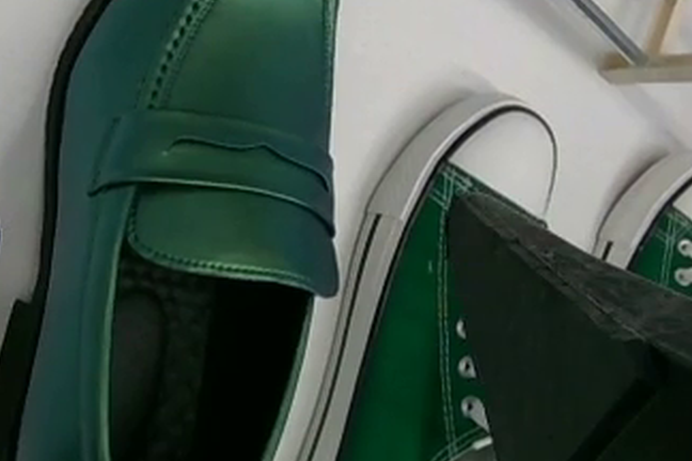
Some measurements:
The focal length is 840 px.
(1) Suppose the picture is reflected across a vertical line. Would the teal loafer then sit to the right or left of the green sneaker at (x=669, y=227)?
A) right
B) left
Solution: A
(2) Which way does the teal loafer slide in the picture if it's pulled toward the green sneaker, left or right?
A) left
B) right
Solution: B
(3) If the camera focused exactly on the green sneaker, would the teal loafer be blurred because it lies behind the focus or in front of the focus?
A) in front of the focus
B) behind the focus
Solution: A
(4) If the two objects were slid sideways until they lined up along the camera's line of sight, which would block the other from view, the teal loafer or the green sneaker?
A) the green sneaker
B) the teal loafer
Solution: B
